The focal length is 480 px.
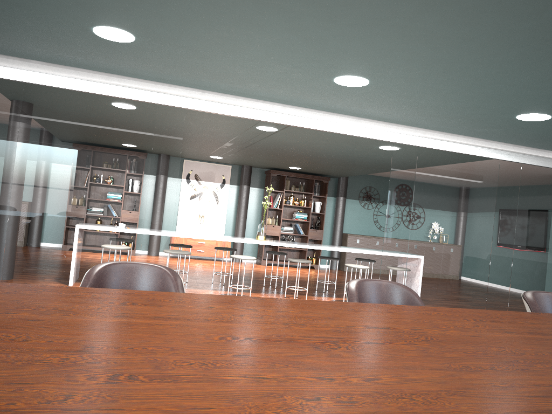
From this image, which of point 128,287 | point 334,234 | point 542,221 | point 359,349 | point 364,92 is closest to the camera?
point 359,349

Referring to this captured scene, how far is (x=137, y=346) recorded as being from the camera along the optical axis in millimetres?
1084

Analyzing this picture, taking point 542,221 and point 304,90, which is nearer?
point 304,90

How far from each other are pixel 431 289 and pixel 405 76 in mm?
2500

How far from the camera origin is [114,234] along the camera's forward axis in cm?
397

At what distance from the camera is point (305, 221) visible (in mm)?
10101

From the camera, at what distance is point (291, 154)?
7.61 metres

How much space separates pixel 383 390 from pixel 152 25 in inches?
94.7

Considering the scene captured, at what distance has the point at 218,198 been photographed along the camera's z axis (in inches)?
396

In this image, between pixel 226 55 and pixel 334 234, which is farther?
pixel 334 234

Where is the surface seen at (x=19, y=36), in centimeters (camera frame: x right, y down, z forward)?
(-168, -112, 314)

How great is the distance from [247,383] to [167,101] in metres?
3.48

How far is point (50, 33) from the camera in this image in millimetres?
3021

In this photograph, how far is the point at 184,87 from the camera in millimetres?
4023

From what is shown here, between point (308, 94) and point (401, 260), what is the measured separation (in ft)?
6.41

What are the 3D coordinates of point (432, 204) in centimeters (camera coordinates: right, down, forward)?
(157, -3, 481)

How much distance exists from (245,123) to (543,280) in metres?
3.69

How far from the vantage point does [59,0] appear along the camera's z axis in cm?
248

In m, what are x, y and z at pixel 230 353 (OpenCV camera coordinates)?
(-0.11, 0.34, 1.11)

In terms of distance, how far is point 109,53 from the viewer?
3307 mm

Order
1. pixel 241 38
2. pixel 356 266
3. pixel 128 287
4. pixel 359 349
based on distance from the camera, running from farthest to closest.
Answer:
pixel 356 266 → pixel 241 38 → pixel 128 287 → pixel 359 349

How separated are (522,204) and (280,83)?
3.15 metres

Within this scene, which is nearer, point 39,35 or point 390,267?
point 39,35
